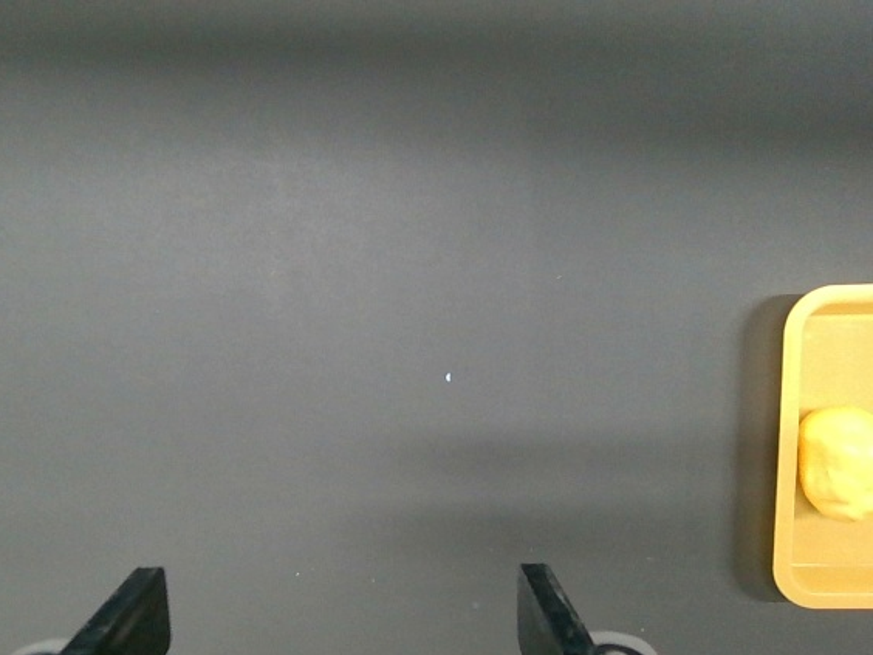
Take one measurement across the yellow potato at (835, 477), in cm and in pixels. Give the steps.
Physical size ≈ 8.6 cm
Endpoints: (835, 408), (835, 517)
Size in the image = 517 - 408 = 109 px
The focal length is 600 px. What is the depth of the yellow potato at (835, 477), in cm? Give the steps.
Distance = focal length × physical size / size in the image = 600 × 8.6 / 109 = 47.3 cm
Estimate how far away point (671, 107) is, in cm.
47.8
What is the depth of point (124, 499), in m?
0.527
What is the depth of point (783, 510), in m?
0.481
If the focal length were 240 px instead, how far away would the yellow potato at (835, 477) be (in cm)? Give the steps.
Distance = focal length × physical size / size in the image = 240 × 8.6 / 109 = 18.9 cm
